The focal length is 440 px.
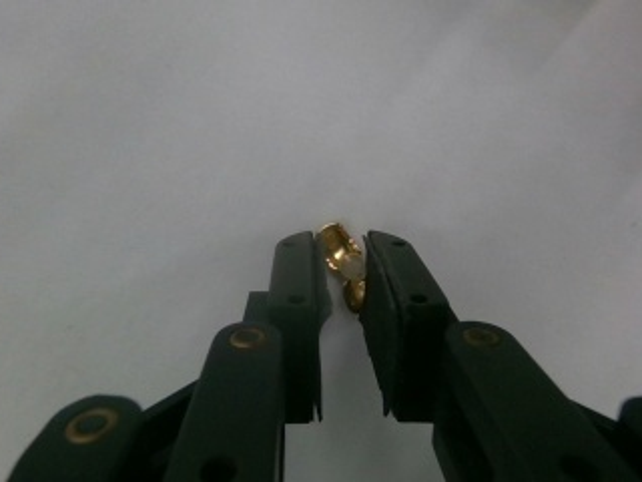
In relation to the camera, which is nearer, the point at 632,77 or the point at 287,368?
the point at 287,368

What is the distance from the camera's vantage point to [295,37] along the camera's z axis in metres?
0.116

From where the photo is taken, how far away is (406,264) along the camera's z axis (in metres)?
0.085

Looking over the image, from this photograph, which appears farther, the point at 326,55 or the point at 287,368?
the point at 326,55

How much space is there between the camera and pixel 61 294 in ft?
0.355

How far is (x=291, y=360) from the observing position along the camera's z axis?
2.87 inches

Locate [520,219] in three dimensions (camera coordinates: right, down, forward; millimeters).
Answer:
(54, -6, 121)

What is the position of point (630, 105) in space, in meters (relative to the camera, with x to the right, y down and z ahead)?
(0.086, -0.038, 0.125)

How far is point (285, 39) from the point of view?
0.116 m

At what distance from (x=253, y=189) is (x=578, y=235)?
89 millimetres

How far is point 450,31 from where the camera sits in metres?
0.120

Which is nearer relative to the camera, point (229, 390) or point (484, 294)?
point (229, 390)

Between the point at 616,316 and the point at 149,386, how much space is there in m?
0.127

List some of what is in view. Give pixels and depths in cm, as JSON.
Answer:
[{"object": "small brass connector", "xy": [338, 250], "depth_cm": 10.8}]

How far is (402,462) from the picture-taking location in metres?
0.116

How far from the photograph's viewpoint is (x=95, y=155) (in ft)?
0.361

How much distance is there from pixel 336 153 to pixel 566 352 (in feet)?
0.271

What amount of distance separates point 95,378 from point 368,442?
73mm
